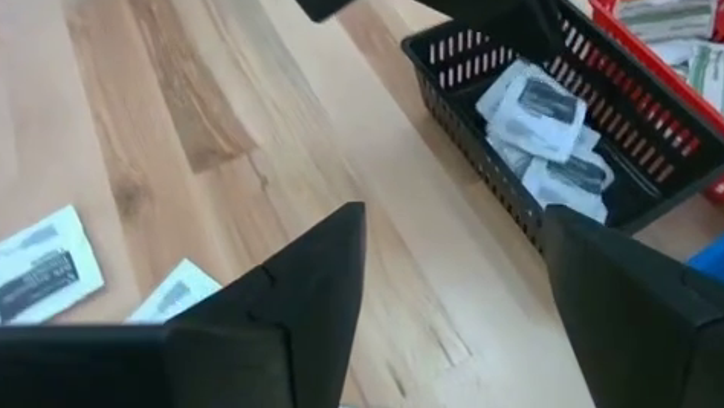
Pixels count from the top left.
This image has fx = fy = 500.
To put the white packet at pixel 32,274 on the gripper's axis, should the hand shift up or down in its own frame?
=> down
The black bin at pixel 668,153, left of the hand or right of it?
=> right
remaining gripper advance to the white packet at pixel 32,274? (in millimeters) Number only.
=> 114
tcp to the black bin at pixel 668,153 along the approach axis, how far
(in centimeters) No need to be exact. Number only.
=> 16
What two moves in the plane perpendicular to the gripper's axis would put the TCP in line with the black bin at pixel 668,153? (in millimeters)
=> 133 right, 49 down
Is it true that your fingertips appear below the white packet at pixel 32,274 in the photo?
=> no
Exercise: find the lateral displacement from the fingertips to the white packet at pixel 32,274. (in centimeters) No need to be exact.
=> 20 left
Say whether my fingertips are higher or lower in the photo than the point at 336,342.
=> higher
